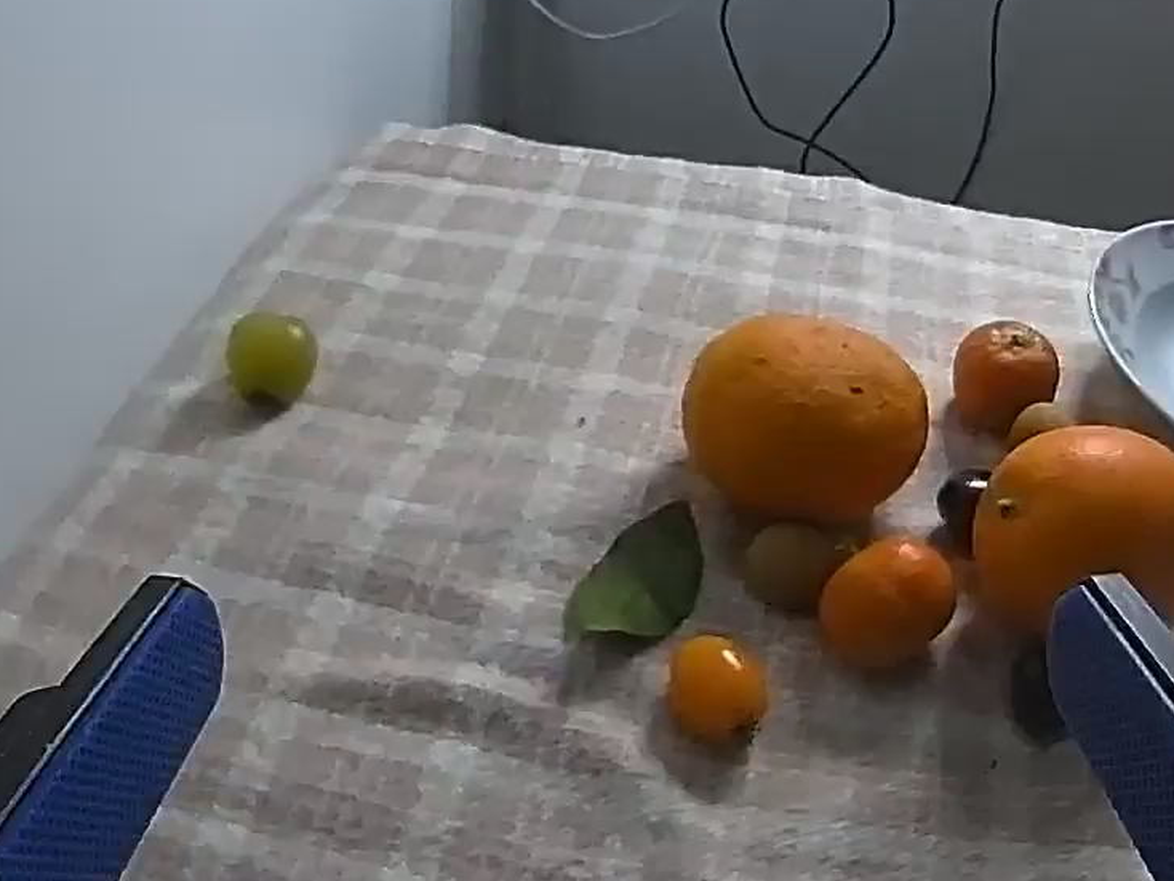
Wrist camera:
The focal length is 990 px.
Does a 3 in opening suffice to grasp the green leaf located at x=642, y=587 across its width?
Yes.
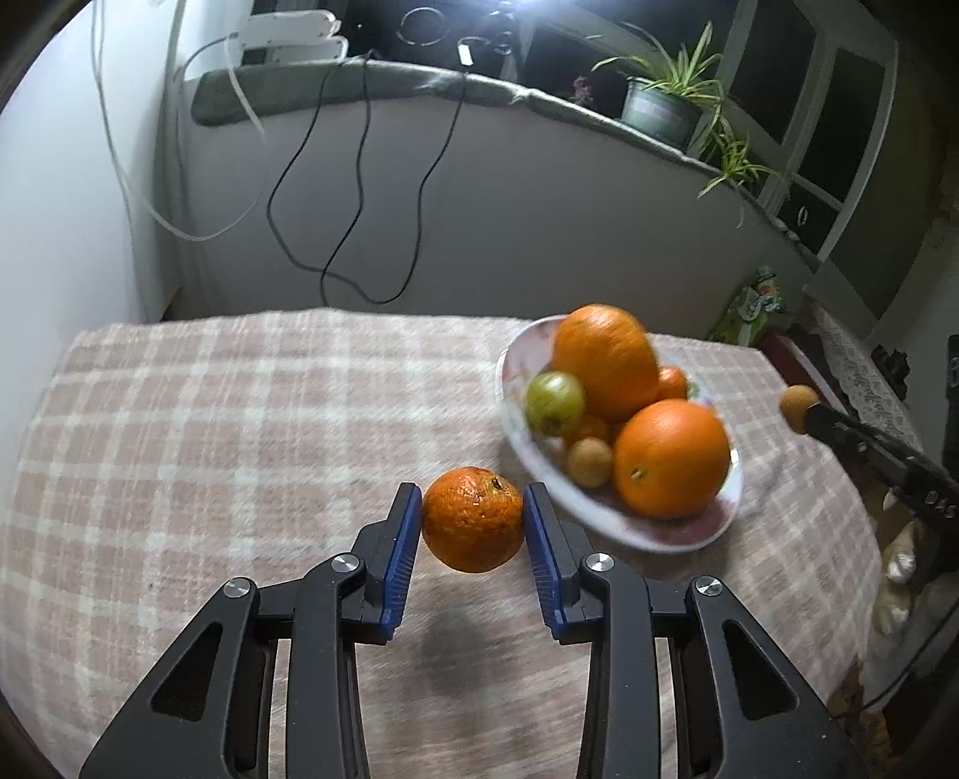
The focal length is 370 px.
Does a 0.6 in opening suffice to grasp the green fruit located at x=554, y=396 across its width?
No.
